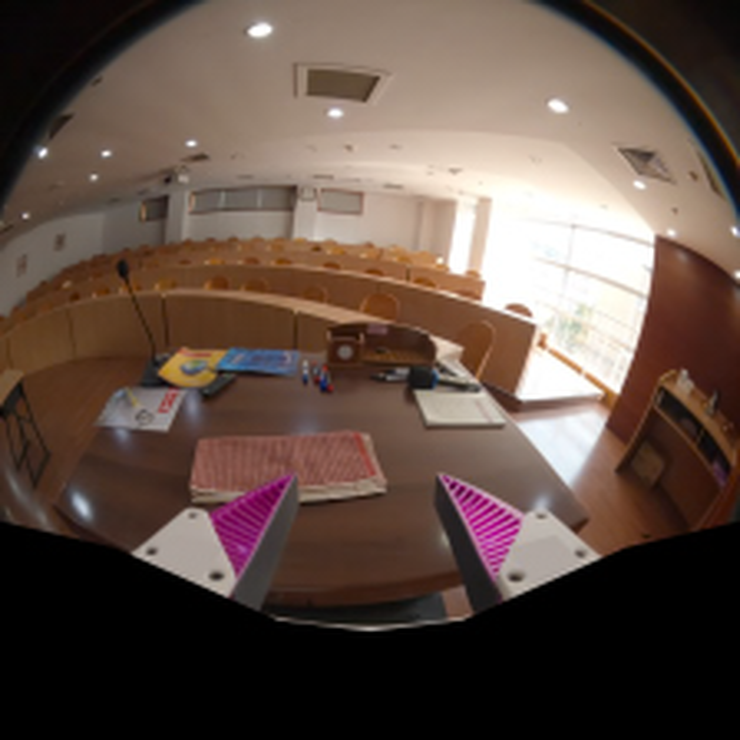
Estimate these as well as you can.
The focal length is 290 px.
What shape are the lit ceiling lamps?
Round
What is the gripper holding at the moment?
The gripper is open and isn't holding anything.
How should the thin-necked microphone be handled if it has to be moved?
Gently, by its base
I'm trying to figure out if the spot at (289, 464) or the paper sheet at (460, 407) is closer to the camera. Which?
The spot at (289, 464)
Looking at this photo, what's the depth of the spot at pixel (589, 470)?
Approx. 2.0 m
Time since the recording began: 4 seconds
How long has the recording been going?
4 seconds
